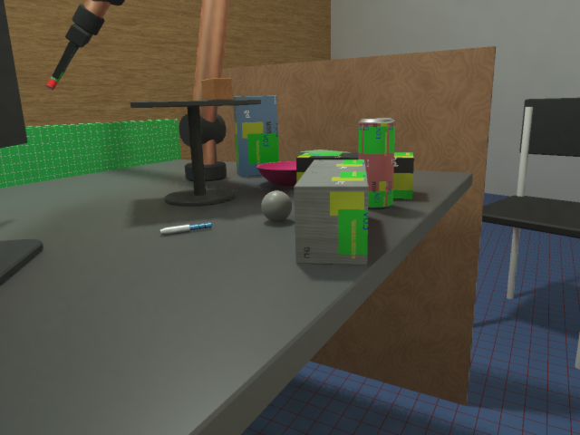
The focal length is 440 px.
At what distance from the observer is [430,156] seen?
1166 millimetres

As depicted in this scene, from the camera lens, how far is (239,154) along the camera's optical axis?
40.24 inches

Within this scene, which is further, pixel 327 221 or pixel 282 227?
pixel 282 227

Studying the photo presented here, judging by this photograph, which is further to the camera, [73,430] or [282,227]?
[282,227]

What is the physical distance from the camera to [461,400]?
127.5 centimetres

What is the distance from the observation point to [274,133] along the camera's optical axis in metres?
1.033

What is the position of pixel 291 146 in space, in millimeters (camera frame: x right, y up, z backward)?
(4, 219, -1365)

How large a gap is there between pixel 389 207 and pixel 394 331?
2.498ft

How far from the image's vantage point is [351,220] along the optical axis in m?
0.433

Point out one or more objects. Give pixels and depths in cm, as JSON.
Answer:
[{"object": "box", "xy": [256, 134], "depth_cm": 102.2}, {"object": "plug", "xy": [183, 228], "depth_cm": 57.2}, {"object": "ball", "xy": [276, 206], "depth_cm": 59.5}]

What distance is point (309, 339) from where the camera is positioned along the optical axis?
327 mm

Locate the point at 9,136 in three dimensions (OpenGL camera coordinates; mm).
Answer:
(-398, 115, -629)

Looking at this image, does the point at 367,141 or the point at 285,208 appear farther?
the point at 367,141

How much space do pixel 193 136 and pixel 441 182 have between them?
490mm

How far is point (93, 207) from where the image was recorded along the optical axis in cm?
74.7

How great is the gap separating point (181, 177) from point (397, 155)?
1.731ft

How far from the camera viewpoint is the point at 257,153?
1.033 meters

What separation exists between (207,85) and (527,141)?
60.73 inches
